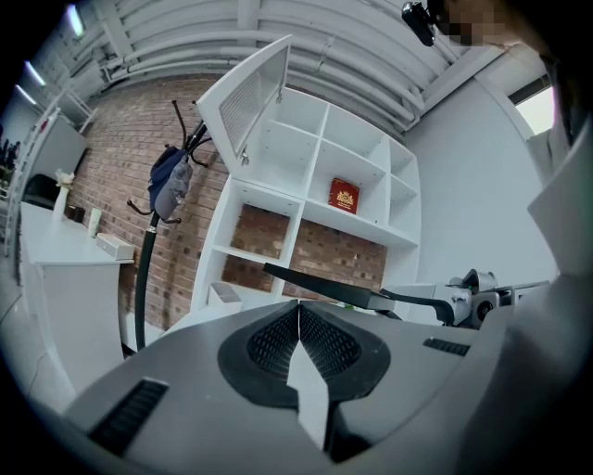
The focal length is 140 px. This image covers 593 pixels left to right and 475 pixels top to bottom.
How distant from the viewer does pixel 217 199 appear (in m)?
0.764

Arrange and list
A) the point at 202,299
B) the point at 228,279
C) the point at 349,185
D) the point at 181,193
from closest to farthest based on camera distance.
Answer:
the point at 202,299 → the point at 181,193 → the point at 228,279 → the point at 349,185

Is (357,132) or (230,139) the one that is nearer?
(230,139)

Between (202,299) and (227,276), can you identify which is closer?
(202,299)

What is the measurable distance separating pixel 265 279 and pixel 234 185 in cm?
53.4

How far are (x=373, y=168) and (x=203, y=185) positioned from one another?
1009 millimetres

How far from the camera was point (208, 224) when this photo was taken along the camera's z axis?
73.9 centimetres

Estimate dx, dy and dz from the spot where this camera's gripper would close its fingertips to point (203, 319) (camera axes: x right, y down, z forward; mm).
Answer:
(-331, 238, 277)

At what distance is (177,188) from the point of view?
469mm

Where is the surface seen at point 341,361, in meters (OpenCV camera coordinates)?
(0.025, 0.072, 0.062)

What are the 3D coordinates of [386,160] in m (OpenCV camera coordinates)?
(0.530, -0.440, 0.687)

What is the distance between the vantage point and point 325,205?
1.809ft

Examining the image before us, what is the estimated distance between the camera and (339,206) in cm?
80.1

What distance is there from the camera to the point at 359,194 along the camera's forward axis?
2.855 feet

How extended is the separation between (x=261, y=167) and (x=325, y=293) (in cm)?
82.0

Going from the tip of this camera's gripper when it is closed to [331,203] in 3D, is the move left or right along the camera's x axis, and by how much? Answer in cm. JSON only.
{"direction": "right", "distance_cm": 19.2}

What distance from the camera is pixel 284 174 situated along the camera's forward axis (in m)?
0.791

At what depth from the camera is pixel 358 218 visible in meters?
0.581

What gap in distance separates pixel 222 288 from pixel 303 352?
39.2 centimetres

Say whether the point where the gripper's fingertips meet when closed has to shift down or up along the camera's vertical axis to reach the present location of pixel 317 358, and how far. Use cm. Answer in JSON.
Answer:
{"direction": "down", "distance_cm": 3.5}

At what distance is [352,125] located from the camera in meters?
0.729

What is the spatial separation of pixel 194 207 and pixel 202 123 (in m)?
0.477

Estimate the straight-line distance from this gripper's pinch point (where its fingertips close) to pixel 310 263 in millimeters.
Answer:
748

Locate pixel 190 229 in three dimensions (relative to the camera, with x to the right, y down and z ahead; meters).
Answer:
(-0.630, -0.034, 0.711)

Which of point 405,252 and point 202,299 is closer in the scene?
point 202,299

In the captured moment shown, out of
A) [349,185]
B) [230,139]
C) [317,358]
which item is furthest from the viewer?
[349,185]

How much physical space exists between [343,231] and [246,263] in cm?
60.8
